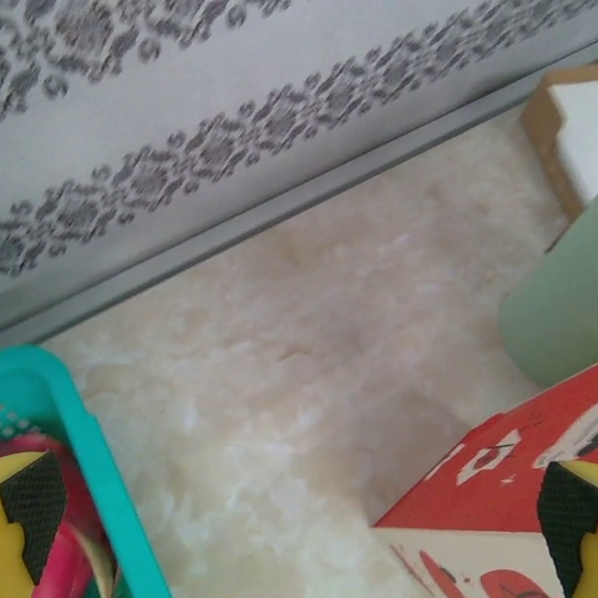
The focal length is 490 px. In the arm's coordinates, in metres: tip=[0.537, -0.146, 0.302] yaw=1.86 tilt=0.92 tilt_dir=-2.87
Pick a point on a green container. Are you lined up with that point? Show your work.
Green container: at (587, 304)
Spot straight below the gripper: (291, 532)
Gap right in the image: about 0.179 m
Gap up in the image: about 0.125 m
Image right, in the arm's axes = (cos(yaw), sin(yaw)) = (cos(1.86), sin(1.86)) = (-0.285, 0.958)
Image up, in the arm's axes = (-sin(yaw), cos(yaw)) = (-0.958, -0.285)
Move = gap right * image right + gap up * image up = 0.179 * (-0.285, 0.958) + 0.125 * (-0.958, -0.285) = (-0.171, 0.136) m
Goal = tip + move = (0.537, -0.146) + (-0.171, 0.136) = (0.366, -0.010) m
Length of the move = sqrt((-0.171)^2 + 0.136^2) = 0.218 m
Lined up (within 0.02 m)? 0.218 >= 0.02, so no
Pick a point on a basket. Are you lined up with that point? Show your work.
Basket: at (11, 393)
Spot straight below the gripper: (291, 532)
Gap right in the image: about -0.175 m
Gap up in the image: about 0.073 m
Image right, in the arm's axes = (cos(yaw), sin(yaw)) = (cos(1.86), sin(1.86)) = (-0.285, 0.958)
Image up, in the arm's axes = (-sin(yaw), cos(yaw)) = (-0.958, -0.285)
Move = gap right * image right + gap up * image up = -0.175 * (-0.285, 0.958) + 0.073 * (-0.958, -0.285) = (-0.020, -0.188) m
Goal = tip + move = (0.537, -0.146) + (-0.020, -0.188) = (0.517, -0.334) m
Length of the move = sqrt((-0.020)^2 + (-0.188)^2) = 0.189 m
Lined up (within 0.02 m)? 0.189 >= 0.02, so no
